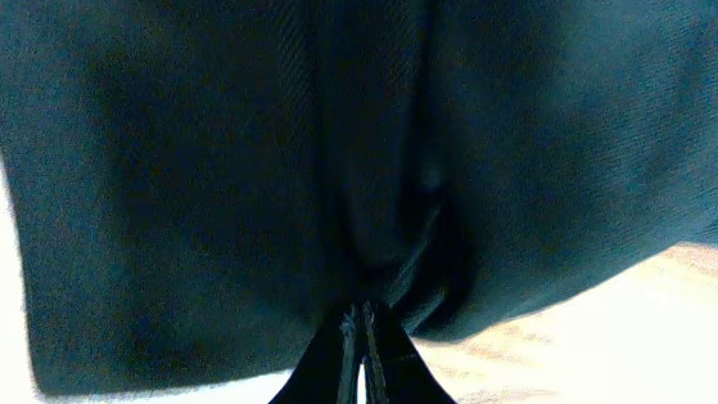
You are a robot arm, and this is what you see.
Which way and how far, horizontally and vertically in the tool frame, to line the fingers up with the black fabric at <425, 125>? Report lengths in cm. 1.7 centimetres to the right; 3.6 centimetres up
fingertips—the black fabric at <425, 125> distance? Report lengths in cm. 5.0 centimetres
